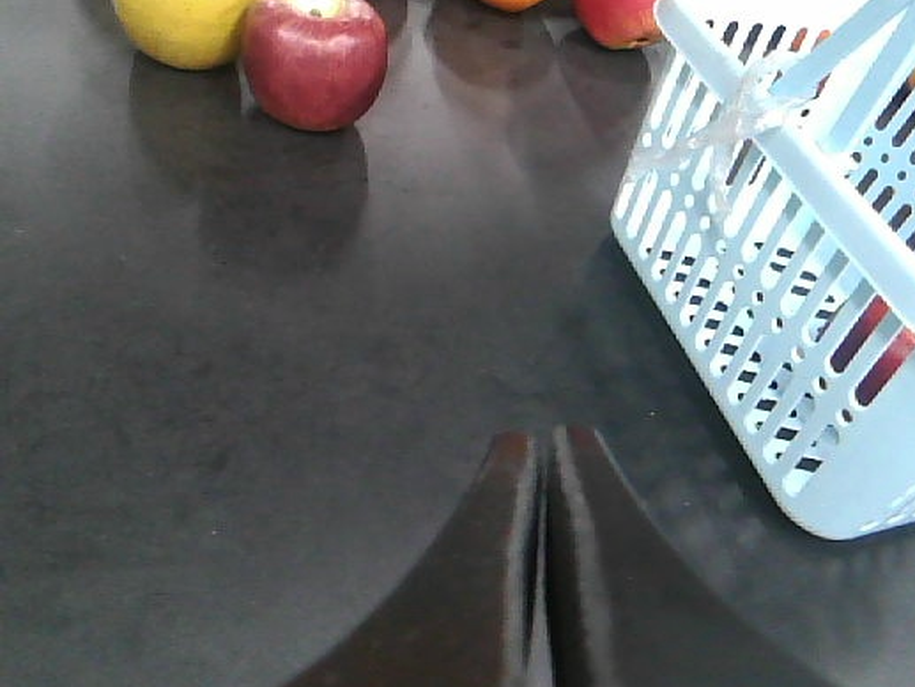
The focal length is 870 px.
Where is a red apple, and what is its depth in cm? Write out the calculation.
Position in the image: (315, 46)
Edge pixels: (241, 55), (386, 55)
Size in pixels = 386 - 241 = 145 px
Real size ~ 7.7 cm
Depth = focal length * real size / size in pixels = 870 * 7.7 / 145 = 46.2 cm
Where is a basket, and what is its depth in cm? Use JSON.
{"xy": [875, 232], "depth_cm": 31.0}
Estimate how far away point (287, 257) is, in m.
0.432
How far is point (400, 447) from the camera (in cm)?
37.1
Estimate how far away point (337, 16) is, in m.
0.477
